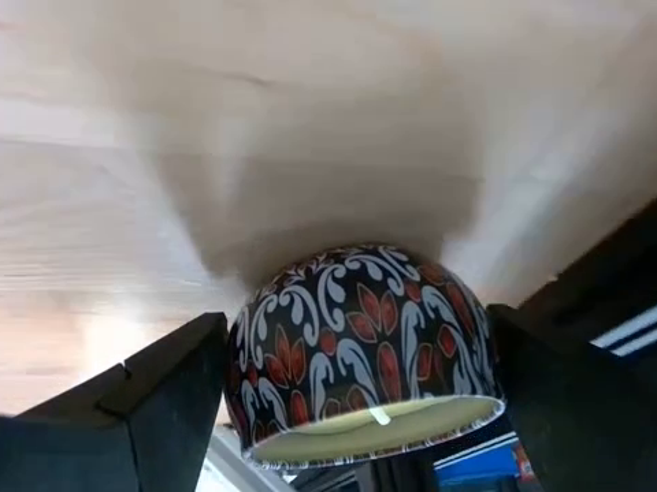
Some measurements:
| the spot at pixel (637, 34) depth value (centimetres) | 7.4 |
| distance camera to the spot at pixel (466, 129) (centimetres) | 8.7 |
| the spot at pixel (21, 220) depth (centimetres) | 9.8 |
| depth of the spot at pixel (229, 146) (centimetres) | 8.5 |
| sensor-to-spot at pixel (299, 197) distance (centimetres) | 10.0 |
